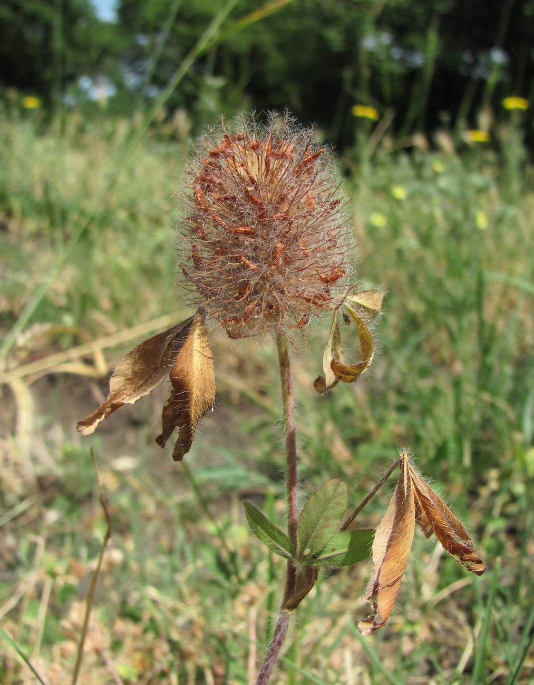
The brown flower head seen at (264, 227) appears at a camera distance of 111 mm.
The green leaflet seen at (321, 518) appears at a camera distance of 111 mm.
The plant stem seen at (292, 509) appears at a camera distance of 113 mm.
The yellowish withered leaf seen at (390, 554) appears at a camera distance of 104 mm.
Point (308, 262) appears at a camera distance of 114 mm.
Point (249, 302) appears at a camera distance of 113 mm.
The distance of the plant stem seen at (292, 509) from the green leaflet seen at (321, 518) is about 5 mm.
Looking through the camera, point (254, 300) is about 112 mm away.
